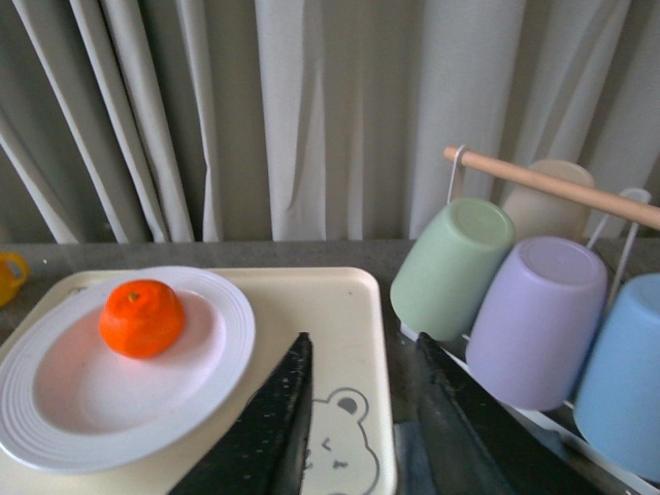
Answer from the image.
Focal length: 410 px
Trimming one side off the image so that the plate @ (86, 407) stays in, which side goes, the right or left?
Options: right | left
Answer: right
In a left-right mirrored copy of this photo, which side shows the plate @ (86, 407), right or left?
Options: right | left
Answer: right
